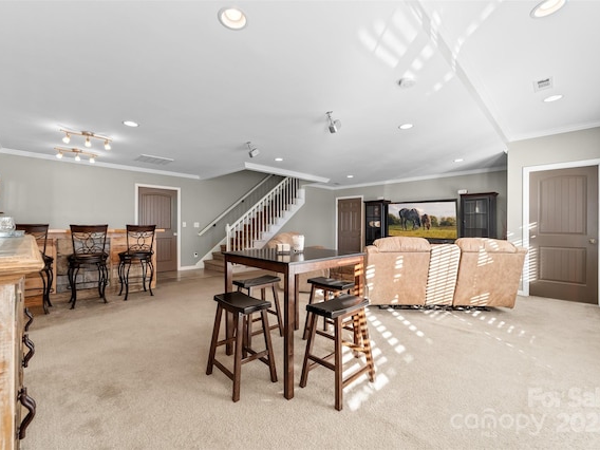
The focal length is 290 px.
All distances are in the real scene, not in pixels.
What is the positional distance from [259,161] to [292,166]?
2.77 feet

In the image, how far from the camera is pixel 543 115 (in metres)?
3.84

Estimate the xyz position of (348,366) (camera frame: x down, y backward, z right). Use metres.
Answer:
(1.07, -2.20, 0.36)

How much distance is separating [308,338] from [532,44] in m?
2.90

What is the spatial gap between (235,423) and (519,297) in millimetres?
4635

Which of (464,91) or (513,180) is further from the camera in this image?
(513,180)

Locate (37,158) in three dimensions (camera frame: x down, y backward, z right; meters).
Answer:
(-1.20, -5.24, -4.76)

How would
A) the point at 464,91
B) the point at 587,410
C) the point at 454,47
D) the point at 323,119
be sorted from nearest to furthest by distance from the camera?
the point at 587,410 → the point at 454,47 → the point at 464,91 → the point at 323,119

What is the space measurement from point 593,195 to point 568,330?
7.33ft

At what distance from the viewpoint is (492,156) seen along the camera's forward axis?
5717mm

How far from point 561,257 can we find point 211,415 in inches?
202

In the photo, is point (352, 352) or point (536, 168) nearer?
point (352, 352)

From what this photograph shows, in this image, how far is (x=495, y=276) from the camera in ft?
11.4

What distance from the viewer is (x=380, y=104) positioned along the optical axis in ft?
10.7

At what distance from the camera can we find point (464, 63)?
2.58 meters

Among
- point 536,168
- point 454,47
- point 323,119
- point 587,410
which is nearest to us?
point 587,410

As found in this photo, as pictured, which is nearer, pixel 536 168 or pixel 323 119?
pixel 323 119

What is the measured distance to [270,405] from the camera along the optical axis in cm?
174

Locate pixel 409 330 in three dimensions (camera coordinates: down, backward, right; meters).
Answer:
(1.06, -2.95, 1.10)

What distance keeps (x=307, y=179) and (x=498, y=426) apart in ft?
20.9

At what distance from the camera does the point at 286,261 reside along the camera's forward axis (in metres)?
1.93

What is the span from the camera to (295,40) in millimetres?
2156

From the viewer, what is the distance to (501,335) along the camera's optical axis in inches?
112
